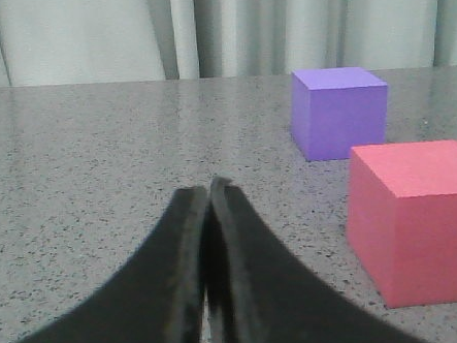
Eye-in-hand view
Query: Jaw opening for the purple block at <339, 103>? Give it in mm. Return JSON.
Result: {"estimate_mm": 79}
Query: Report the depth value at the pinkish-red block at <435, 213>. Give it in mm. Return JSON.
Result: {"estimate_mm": 228}
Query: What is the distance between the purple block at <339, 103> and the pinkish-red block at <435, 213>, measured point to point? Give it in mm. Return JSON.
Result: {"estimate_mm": 167}
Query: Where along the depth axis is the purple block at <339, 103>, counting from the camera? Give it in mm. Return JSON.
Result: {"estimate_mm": 387}
